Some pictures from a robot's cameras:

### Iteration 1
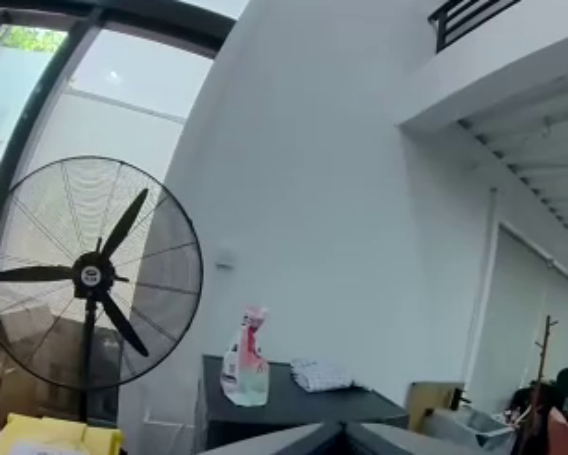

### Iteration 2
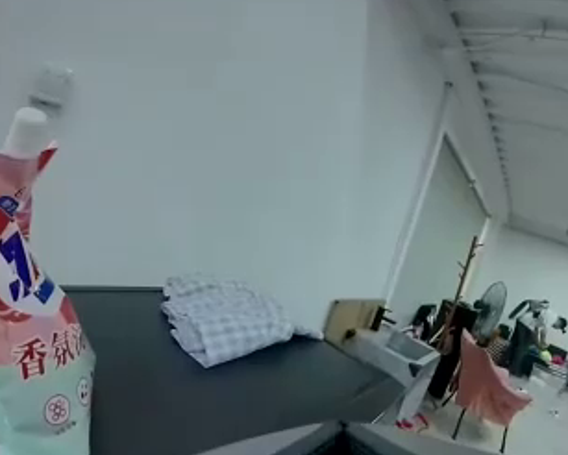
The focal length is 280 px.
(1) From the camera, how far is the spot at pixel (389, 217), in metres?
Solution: 1.69
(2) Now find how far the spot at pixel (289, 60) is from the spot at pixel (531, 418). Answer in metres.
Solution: 4.10
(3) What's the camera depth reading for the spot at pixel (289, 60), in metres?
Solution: 0.97
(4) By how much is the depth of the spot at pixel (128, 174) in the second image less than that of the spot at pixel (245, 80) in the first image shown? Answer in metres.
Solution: 0.67
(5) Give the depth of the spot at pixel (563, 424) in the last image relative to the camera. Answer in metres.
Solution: 1.85
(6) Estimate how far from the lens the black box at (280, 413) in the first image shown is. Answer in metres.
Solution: 0.57
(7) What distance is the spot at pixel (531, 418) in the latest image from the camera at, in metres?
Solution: 1.96
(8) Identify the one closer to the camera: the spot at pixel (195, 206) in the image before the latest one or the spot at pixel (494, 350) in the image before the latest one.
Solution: spot at pixel (195, 206) in the image before the latest one
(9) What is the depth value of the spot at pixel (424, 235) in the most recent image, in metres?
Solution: 2.55
